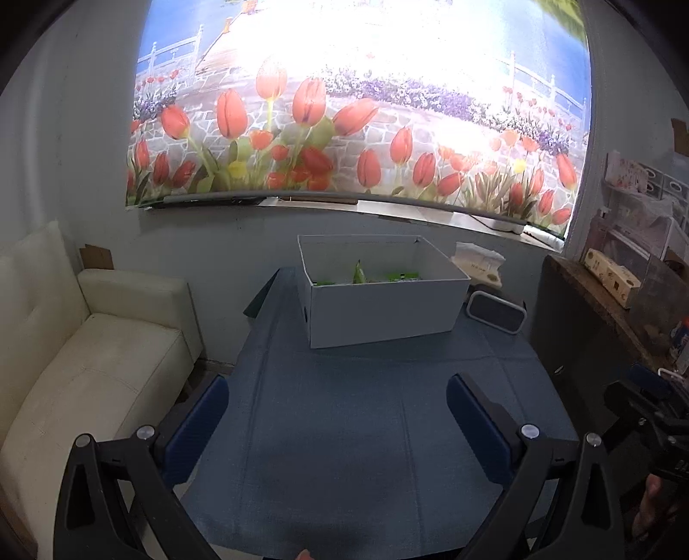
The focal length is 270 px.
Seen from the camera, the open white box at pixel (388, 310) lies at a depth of 42 cm.
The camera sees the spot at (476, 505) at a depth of 21 cm.
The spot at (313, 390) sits 36 cm from the camera.
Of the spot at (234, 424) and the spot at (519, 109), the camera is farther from the spot at (519, 109).
